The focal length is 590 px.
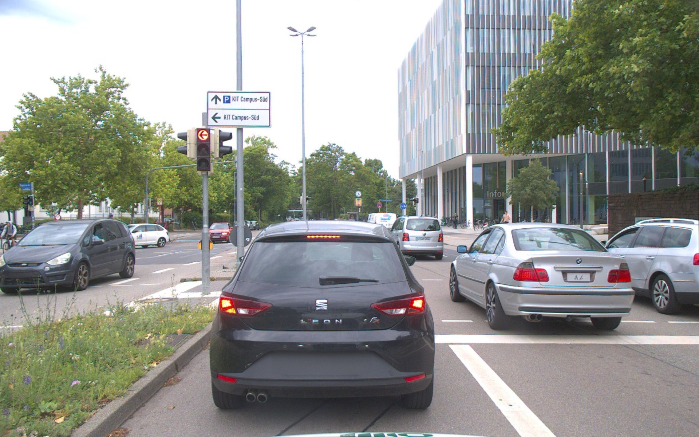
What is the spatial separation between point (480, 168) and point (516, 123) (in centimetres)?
5810

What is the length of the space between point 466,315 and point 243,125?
9084 mm

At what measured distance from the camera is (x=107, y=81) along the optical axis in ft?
149

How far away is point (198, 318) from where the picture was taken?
24.8 ft

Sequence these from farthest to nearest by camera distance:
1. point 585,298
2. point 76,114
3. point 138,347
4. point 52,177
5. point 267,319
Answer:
point 76,114 → point 52,177 → point 585,298 → point 138,347 → point 267,319

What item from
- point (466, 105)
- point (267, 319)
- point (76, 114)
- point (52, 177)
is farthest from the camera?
point (466, 105)

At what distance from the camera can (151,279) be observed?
16056 mm

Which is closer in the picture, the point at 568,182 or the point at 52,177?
the point at 52,177

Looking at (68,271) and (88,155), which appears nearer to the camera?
(68,271)

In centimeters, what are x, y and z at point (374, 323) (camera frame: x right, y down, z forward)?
(13, 71, 405)

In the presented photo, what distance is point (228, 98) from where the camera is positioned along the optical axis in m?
16.0

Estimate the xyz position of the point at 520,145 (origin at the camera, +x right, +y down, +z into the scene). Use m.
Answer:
(6.15, -2.49, 21.95)

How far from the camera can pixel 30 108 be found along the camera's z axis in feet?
138

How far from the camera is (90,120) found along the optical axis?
44454mm

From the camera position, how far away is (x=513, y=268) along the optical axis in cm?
744

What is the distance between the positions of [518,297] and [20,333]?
591 centimetres

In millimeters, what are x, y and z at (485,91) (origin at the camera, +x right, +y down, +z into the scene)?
(14714, -13262, 66356)

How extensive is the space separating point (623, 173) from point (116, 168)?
169 feet

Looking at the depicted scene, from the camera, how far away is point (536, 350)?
682 centimetres

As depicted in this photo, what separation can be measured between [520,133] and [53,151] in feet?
109

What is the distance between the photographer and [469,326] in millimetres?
8307

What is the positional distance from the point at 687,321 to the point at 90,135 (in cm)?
4604

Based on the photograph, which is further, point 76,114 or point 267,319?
point 76,114
